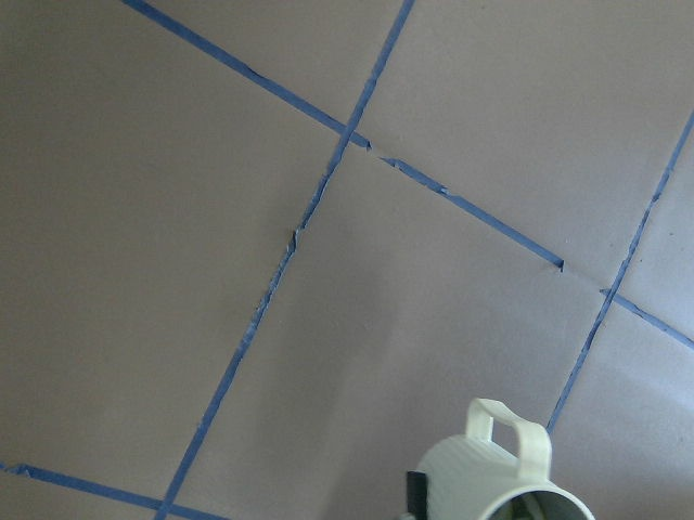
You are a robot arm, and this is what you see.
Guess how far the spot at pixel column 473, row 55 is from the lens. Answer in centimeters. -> 52.7 centimeters.
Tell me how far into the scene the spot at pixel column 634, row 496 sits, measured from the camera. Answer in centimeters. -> 69.3 centimeters.
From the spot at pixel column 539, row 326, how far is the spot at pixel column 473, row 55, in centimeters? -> 31.7 centimeters.
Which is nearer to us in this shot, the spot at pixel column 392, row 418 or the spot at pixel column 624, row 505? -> The spot at pixel column 392, row 418.
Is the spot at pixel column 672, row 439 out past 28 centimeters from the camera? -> Yes.
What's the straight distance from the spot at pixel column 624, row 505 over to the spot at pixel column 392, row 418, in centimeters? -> 39.4 centimeters.
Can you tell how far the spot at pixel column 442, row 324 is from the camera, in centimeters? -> 55.6 centimeters.
